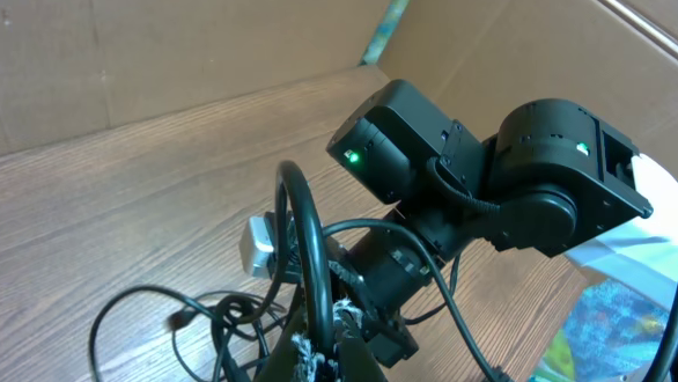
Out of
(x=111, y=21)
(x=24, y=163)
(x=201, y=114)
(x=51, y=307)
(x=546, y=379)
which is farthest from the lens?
(x=546, y=379)

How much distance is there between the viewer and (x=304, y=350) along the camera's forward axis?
0.233ft

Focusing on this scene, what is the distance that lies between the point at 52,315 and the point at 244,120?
0.486 meters

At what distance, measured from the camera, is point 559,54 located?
2.579ft

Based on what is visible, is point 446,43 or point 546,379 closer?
point 446,43

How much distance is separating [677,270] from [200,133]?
0.722 m

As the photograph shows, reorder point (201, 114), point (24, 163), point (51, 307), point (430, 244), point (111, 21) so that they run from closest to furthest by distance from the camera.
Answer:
point (430, 244)
point (51, 307)
point (111, 21)
point (24, 163)
point (201, 114)

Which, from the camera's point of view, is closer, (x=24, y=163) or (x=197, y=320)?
(x=197, y=320)

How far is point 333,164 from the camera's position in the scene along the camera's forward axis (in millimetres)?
825

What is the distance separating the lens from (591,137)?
0.708 feet

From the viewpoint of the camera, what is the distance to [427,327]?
67.8 cm

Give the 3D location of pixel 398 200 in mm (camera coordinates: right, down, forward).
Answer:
(41, 7, 262)

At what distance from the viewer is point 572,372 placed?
1.057 meters

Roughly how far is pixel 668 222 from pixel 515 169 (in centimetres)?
8.9

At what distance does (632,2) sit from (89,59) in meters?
0.918

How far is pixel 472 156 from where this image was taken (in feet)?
0.823

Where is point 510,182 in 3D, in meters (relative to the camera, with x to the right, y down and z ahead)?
(0.094, -0.005, 0.209)

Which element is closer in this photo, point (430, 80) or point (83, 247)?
point (83, 247)

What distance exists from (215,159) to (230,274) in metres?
0.239

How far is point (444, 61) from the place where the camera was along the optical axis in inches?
38.36

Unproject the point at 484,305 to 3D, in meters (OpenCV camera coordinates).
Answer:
(0.289, 0.228, 0.754)

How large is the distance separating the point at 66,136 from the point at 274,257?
1.970ft

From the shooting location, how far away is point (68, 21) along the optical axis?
19.71 inches
